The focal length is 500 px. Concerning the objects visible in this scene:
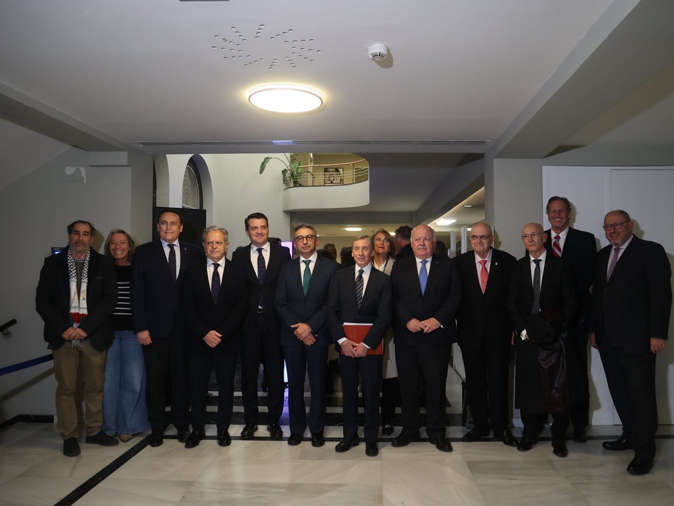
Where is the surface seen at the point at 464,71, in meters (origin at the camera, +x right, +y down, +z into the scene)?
(0.83, -1.18, 3.22)

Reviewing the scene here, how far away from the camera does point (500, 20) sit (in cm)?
254

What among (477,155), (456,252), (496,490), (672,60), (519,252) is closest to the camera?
(672,60)

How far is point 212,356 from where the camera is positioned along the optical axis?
4.03 m

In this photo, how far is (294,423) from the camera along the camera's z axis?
4045 mm

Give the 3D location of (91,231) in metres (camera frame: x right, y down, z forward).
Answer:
(-1.98, -0.18, 4.03)

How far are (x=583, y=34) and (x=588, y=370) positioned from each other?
3.20 meters

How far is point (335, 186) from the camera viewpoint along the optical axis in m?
12.4

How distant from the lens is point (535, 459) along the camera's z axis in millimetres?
3739

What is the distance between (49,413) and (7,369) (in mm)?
1577

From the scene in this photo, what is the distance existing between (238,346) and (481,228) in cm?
218

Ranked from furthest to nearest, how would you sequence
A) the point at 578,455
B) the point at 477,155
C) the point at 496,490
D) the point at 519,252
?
1. the point at 477,155
2. the point at 519,252
3. the point at 578,455
4. the point at 496,490

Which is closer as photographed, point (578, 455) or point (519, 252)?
point (578, 455)

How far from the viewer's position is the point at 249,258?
13.5 feet

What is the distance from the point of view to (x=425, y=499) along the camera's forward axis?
3.10 metres

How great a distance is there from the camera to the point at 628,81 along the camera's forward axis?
9.62 feet

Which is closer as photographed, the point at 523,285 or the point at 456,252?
the point at 523,285

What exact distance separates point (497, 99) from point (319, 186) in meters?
8.89

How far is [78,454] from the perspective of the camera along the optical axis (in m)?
3.84

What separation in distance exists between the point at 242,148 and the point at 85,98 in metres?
1.73

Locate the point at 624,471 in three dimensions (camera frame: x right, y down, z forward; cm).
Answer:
(205, 155, 352)

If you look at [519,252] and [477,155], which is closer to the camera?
[519,252]

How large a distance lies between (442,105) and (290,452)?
295 centimetres
